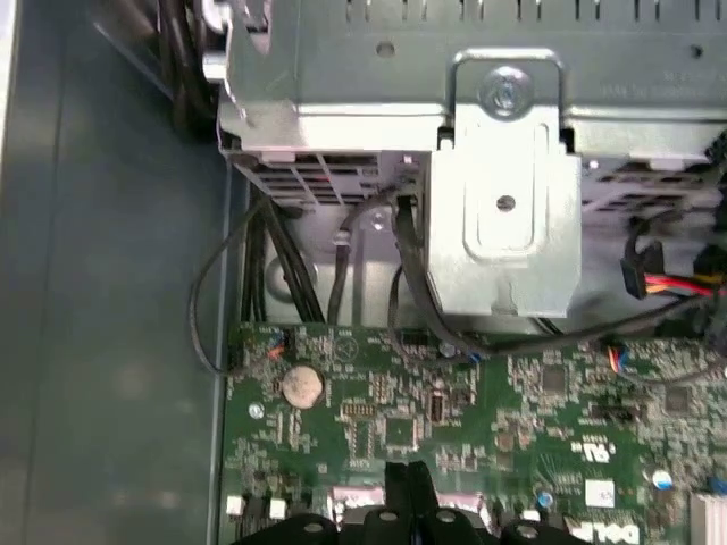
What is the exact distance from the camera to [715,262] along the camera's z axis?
6.39 inches

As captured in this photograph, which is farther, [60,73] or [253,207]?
[253,207]

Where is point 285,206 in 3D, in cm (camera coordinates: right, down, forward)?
(-4.2, -3.8, 24.0)

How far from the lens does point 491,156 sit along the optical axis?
145 millimetres

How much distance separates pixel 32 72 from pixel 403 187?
0.117 metres

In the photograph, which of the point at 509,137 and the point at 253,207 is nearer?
the point at 509,137

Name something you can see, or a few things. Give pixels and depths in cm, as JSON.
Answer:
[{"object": "green board", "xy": [478, 409], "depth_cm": 21.9}]

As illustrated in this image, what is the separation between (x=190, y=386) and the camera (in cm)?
19.5

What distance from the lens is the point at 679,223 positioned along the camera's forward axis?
0.231m

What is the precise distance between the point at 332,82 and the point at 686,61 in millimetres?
115

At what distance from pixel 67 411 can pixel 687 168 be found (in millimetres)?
214

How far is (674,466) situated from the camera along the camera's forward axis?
211 mm

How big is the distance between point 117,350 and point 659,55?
19.8 cm

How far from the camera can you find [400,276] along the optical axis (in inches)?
9.41

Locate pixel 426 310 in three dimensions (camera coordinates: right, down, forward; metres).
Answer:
(0.022, 0.011, 0.156)

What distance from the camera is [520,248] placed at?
0.142 meters

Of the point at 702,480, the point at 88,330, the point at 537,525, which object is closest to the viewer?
the point at 537,525

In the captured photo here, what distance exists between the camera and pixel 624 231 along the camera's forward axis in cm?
23.3
